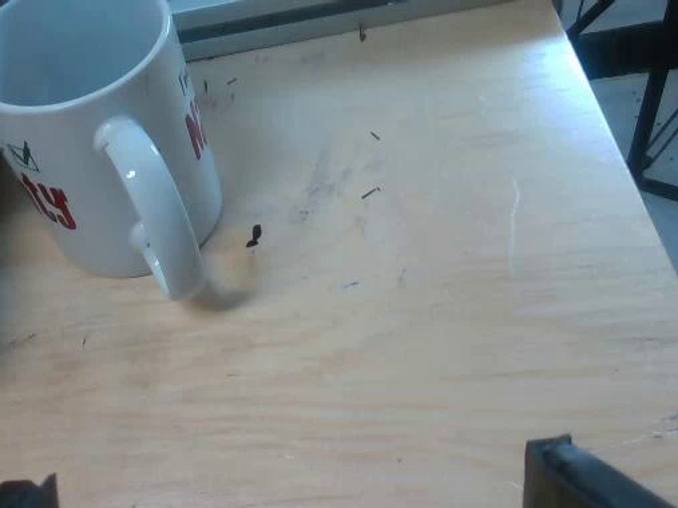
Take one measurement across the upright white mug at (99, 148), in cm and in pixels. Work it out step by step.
Physical span ≈ 7.7 cm
Edge pixels: (15, 174), (201, 118)
Apparent span = √((201 - 15)² + (174 - 118)²) = 194 px
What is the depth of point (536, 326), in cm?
31.2
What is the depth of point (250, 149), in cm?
39.7
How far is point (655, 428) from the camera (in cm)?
28.1
